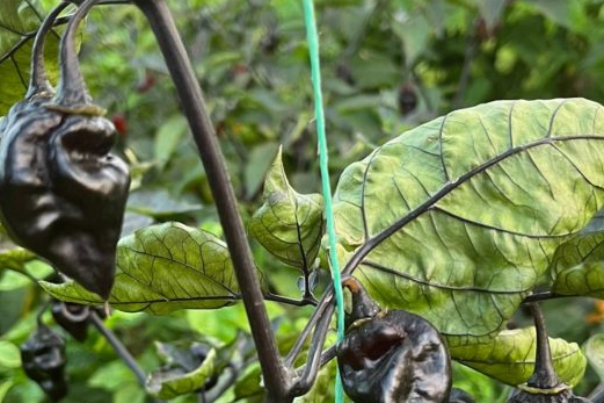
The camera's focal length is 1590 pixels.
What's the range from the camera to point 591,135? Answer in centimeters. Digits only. 46.5
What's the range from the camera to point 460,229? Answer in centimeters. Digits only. 47.7
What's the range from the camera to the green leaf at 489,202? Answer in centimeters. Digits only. 47.3
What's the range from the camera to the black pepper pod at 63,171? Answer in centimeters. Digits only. 39.8
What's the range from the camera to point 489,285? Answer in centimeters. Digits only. 47.6
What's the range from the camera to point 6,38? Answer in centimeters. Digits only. 49.2
